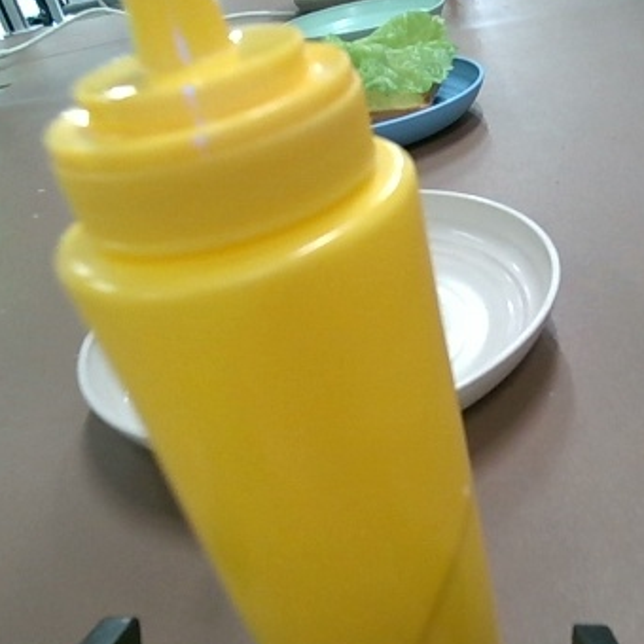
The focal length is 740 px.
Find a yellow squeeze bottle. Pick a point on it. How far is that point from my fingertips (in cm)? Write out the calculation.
Where the fingertips would meet: pixel (363, 639), depth ≈ 16.4 cm
Yellow squeeze bottle: pixel (245, 266), depth ≈ 7.7 cm
Ahead = object depth - fingertip depth = 7.7 - 16.4 = -8.7 cm
Right of the fingertips ≈ -0.7 cm
Down from the fingertips ≈ -7.1 cm
Distance = √(ahead² + right² + down²) = √((-8.7)² + (-0.7)² + (-7.1)²) = 11.3 cm
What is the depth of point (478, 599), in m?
0.130
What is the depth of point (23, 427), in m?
0.305
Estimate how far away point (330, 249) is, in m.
0.079
